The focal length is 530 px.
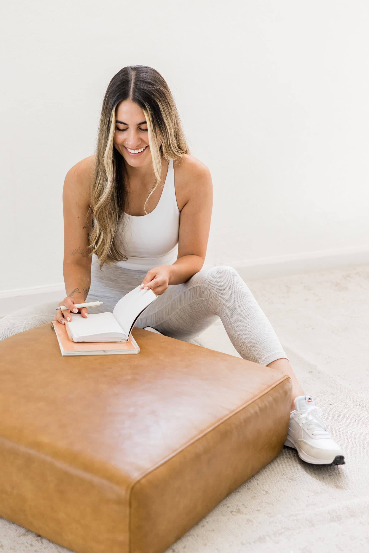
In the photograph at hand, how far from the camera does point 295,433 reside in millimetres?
1342

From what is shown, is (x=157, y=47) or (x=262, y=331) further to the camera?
(x=157, y=47)

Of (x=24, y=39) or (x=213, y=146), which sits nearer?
(x=24, y=39)

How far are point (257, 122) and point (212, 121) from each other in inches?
10.1

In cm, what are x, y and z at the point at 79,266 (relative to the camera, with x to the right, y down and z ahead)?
(-33, -3, 169)

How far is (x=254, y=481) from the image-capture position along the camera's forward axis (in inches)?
49.7

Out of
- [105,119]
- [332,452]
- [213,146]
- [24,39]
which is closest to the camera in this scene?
[332,452]

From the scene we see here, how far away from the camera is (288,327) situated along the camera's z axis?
7.32 ft

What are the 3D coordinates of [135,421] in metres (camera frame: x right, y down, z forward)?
(-0.10, 0.28, 1.04)

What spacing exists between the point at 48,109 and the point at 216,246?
42.2 inches

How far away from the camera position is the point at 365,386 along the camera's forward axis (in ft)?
5.71

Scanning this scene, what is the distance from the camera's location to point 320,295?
2625 millimetres

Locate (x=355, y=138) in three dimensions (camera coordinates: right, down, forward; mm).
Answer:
(941, -757, 2922)

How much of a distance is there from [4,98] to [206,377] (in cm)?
147

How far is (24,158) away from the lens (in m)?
2.19

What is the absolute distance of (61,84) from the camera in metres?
2.16

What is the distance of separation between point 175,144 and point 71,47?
85cm

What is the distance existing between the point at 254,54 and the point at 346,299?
4.08 feet

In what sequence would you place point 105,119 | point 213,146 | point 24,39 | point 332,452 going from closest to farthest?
1. point 332,452
2. point 105,119
3. point 24,39
4. point 213,146

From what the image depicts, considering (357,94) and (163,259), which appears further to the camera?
(357,94)

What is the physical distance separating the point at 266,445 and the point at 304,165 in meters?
1.92

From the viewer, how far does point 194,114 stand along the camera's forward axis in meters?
2.48

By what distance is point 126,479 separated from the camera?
90cm
